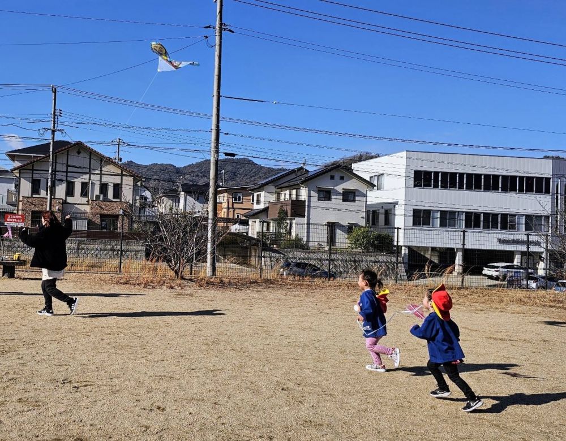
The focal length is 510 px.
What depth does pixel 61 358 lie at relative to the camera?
576 centimetres

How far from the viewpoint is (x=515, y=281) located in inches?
775

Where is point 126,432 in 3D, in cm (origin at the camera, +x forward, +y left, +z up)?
(373, 113, -154)

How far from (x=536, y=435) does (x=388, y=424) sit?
47.1 inches

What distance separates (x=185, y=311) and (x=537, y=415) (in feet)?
21.4

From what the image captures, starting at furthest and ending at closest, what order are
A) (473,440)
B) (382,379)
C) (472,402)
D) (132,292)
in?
(132,292)
(382,379)
(472,402)
(473,440)

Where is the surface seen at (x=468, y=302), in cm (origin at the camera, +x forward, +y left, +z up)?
(1416, -510, -227)

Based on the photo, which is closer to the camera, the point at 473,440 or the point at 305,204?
the point at 473,440

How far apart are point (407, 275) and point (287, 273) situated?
4732 mm

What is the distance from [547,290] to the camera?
17.9 m

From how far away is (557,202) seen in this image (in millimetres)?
43562

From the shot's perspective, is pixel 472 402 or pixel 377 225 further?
pixel 377 225

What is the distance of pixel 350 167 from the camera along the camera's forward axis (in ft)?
159

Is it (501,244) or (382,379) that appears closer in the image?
(382,379)

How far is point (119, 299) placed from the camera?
10828mm

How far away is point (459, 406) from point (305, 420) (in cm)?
166

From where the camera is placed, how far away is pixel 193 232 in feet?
51.5

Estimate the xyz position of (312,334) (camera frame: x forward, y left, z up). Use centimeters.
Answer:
(821, -47, -182)

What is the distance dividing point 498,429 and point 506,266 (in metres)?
23.5

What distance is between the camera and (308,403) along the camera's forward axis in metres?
4.69

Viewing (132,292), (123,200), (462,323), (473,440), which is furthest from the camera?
(123,200)

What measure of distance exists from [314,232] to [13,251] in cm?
1336

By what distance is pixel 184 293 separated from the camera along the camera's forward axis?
12672 millimetres
